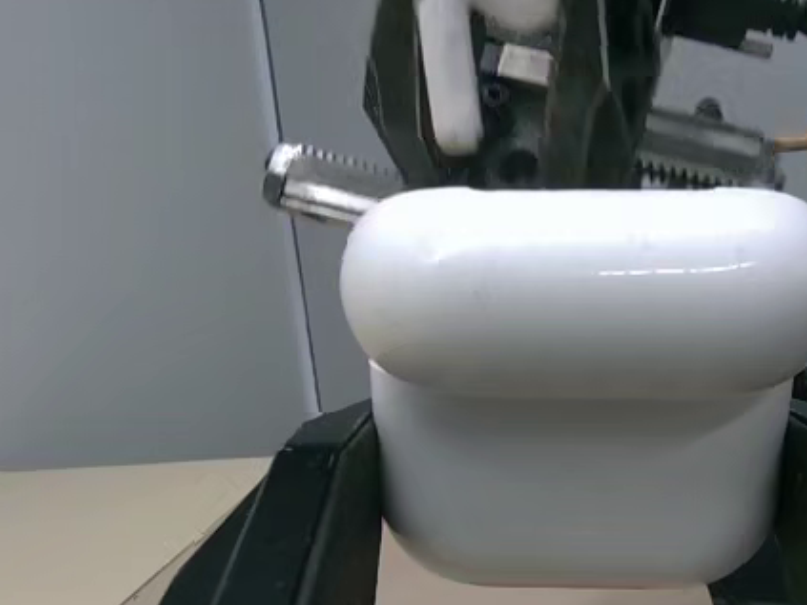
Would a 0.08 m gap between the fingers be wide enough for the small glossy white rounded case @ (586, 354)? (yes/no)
yes
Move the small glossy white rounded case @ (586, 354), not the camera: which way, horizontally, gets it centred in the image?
left
